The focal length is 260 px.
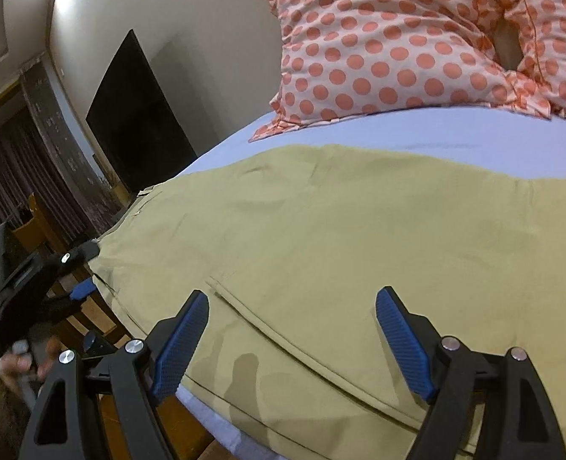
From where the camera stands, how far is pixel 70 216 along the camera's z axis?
252.5 centimetres

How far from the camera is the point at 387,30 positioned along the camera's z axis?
0.29m

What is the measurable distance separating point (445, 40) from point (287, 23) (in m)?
0.31

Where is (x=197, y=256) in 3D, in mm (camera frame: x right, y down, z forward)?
(-80, 25, 232)

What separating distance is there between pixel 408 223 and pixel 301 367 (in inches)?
4.49

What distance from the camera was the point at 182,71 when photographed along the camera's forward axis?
0.82 meters

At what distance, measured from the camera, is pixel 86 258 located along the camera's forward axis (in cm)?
19.6

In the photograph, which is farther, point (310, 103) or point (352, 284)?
point (310, 103)

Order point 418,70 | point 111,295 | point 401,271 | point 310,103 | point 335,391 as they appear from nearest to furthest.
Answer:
point 335,391
point 401,271
point 111,295
point 418,70
point 310,103

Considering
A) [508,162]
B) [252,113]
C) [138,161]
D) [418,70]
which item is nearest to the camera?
[508,162]

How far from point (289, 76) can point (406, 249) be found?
1.335 ft

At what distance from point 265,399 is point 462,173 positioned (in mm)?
206

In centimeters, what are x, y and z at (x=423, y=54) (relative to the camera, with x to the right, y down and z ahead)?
(20.0, -25.4, 27.3)

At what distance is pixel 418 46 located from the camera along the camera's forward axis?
0.28 metres

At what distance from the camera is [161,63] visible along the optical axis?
2.776 feet

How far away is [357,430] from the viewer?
8.4 centimetres

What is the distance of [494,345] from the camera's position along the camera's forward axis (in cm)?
8.1

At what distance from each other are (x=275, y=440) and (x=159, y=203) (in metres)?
0.35

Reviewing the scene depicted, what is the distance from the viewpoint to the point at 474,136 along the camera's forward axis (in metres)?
0.21

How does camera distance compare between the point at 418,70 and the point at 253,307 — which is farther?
the point at 418,70

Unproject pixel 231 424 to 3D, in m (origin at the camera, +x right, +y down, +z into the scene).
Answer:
(-0.028, 0.102, 0.108)

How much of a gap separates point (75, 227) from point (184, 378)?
3603 millimetres

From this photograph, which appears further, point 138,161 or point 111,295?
point 138,161
